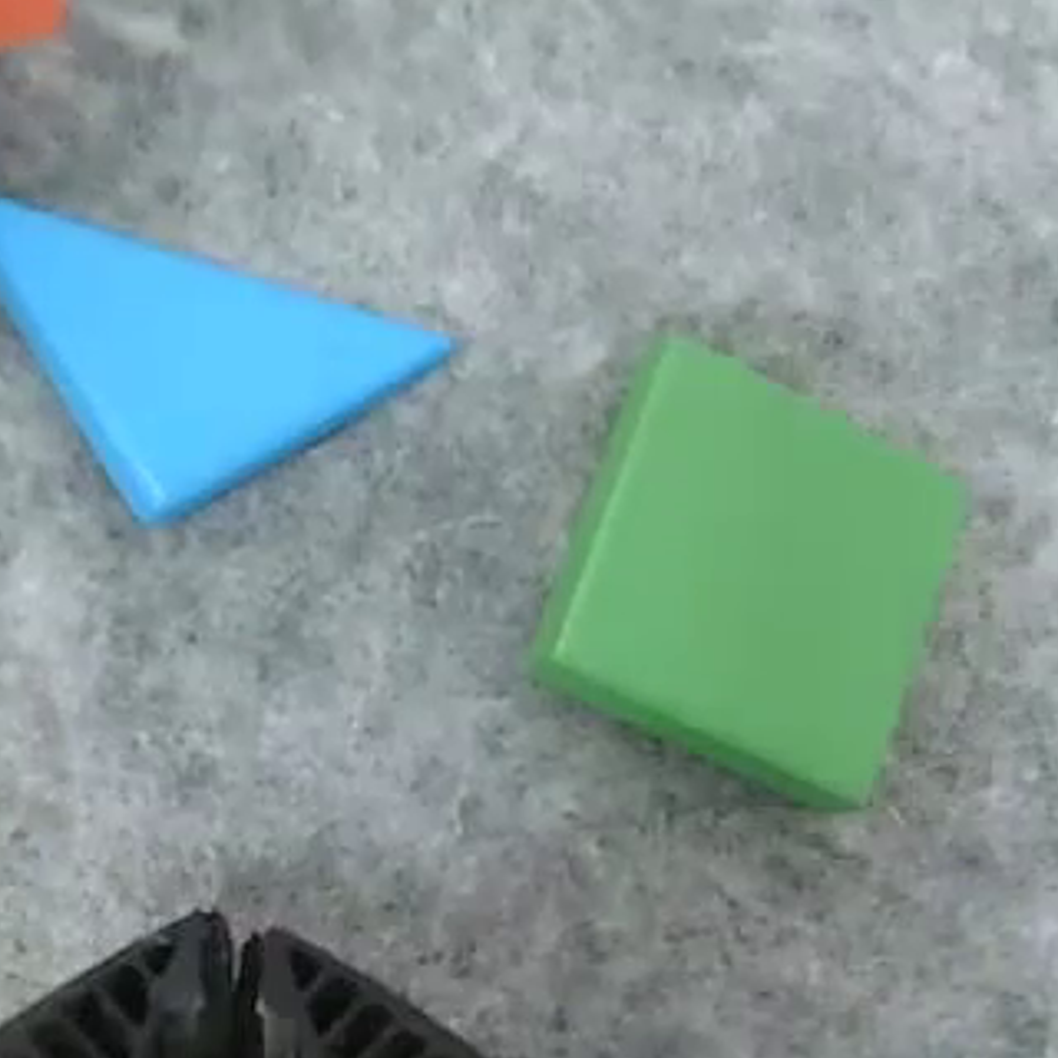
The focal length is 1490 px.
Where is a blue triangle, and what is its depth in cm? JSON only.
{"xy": [186, 358], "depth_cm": 13.6}
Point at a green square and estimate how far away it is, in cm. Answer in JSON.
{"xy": [755, 570], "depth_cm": 14.3}
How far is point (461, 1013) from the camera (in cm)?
14.2
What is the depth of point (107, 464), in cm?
13.5
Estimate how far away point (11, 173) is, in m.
0.143
